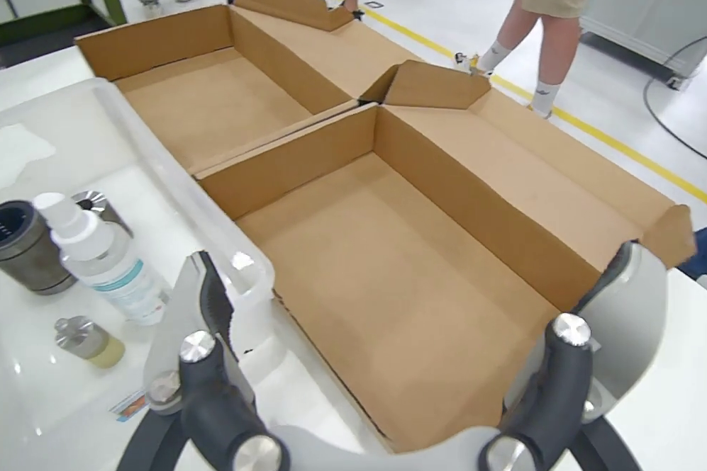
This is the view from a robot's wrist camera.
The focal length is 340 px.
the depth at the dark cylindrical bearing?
It's 24.3 centimeters away.

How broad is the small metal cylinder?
The small metal cylinder: about 2.6 centimeters.

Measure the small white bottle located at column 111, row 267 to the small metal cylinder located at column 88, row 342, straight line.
That's roughly 6.6 centimeters.

